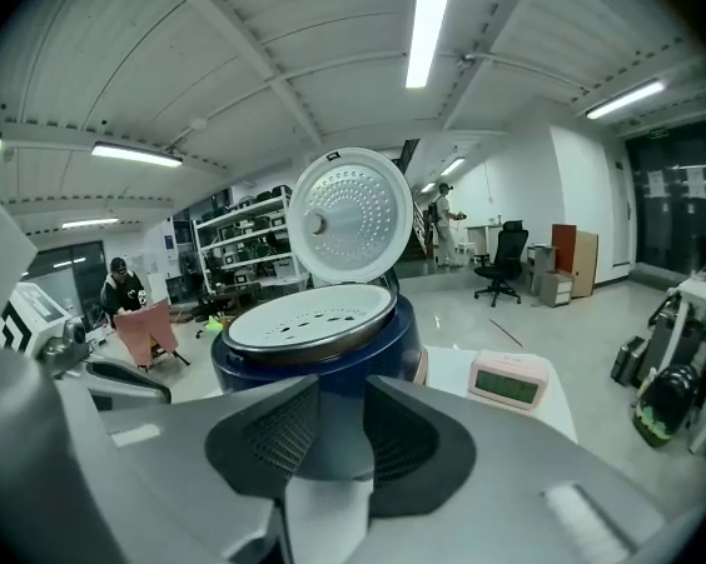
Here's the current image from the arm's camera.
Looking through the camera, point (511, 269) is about 2115 mm away.
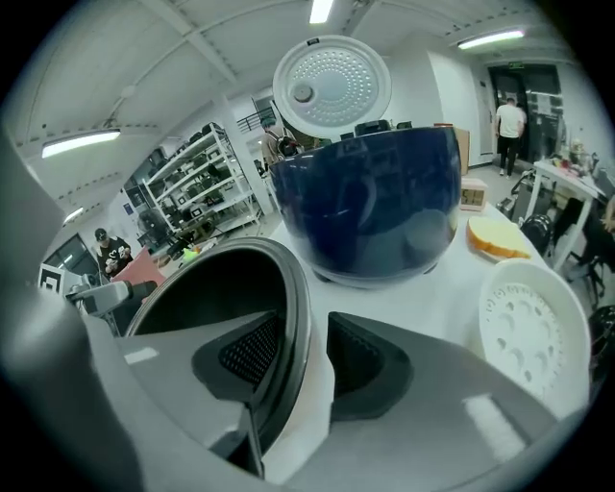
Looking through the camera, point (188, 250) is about 1953 mm away.
